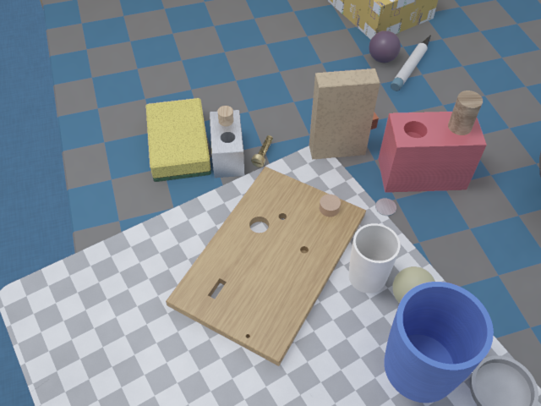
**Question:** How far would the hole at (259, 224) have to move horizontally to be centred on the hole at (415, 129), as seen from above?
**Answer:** 17.4cm

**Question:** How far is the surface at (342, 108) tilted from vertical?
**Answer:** 0 degrees

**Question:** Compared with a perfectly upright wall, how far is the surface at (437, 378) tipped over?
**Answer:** 1 degree

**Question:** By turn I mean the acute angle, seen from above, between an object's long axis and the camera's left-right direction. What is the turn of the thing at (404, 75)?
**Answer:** 59 degrees

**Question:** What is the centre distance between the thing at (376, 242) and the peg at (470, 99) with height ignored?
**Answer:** 16.4cm

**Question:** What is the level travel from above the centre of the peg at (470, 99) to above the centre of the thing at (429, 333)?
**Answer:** 23.1cm

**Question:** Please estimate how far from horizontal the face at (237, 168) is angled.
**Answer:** 90 degrees

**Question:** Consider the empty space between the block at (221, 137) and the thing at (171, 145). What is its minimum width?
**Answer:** 0.3cm

